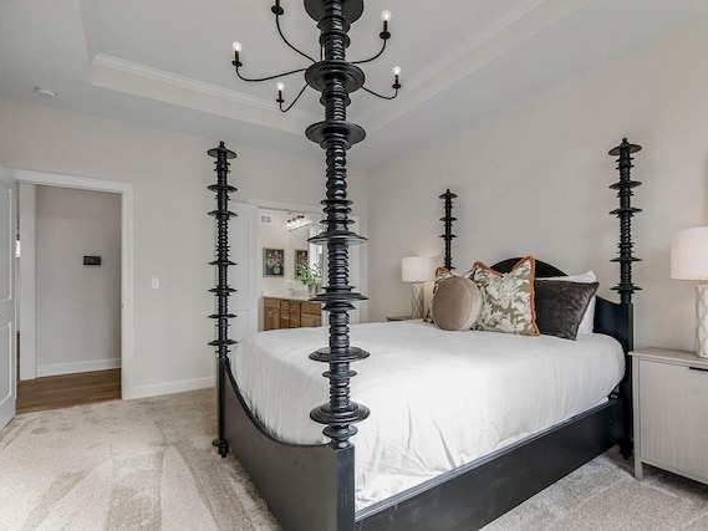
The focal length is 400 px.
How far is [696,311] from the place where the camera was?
1990mm

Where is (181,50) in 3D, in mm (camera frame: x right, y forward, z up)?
(-1260, 2949, 1575)

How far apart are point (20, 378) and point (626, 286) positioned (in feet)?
19.2

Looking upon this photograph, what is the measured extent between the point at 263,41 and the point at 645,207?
9.19 feet

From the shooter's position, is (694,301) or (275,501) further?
(694,301)

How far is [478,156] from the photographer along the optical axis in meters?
3.62

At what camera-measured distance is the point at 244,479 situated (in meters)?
2.14

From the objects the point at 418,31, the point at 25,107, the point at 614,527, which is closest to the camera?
the point at 614,527

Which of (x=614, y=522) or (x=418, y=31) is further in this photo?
(x=418, y=31)

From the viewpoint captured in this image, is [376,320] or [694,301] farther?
[376,320]

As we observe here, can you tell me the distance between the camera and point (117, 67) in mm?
3150

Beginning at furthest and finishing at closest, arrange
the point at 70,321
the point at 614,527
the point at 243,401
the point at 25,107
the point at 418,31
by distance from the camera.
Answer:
the point at 70,321, the point at 25,107, the point at 418,31, the point at 243,401, the point at 614,527

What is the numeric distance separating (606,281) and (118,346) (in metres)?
5.44

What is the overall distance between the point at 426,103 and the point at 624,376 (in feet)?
8.15

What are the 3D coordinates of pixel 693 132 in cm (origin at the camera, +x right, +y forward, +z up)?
(200, 224, 78)

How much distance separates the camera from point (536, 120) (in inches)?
123

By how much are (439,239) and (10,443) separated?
3.72 metres

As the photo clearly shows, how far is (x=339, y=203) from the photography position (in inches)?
47.2

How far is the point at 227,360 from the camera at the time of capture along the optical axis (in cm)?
249

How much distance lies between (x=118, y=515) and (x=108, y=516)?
4 centimetres

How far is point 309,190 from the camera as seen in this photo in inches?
190

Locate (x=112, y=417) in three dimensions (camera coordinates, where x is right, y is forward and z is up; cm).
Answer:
(-190, 321, -120)

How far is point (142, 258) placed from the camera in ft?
12.7
